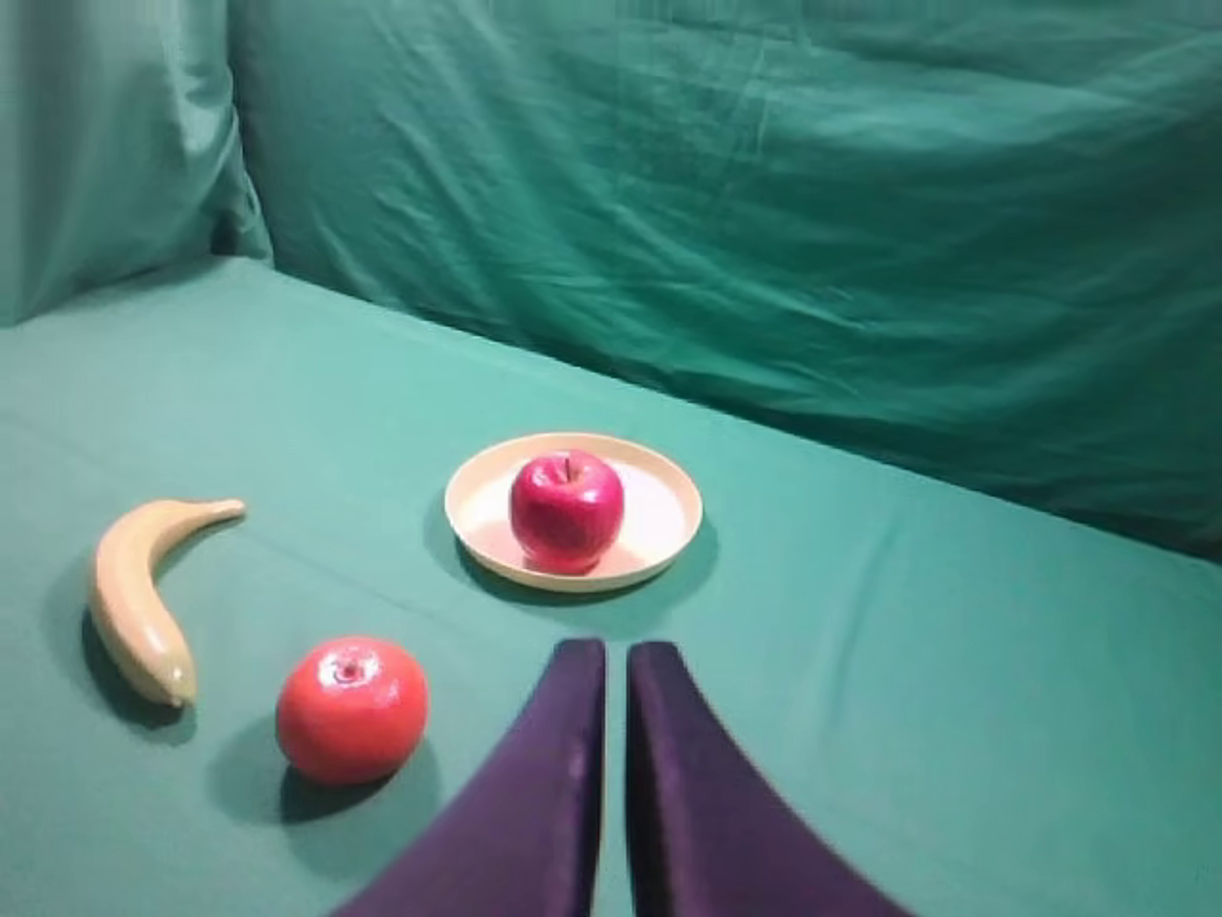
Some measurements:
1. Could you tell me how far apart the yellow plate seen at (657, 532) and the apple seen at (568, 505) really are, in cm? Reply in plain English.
Straight-line distance, the yellow plate seen at (657, 532) to the apple seen at (568, 505): 10.7 centimeters.
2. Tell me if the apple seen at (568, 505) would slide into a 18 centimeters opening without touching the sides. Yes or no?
yes
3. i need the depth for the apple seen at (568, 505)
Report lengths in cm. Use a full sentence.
Relative to the camera, the apple seen at (568, 505) sits at a depth of 60.2 centimeters.
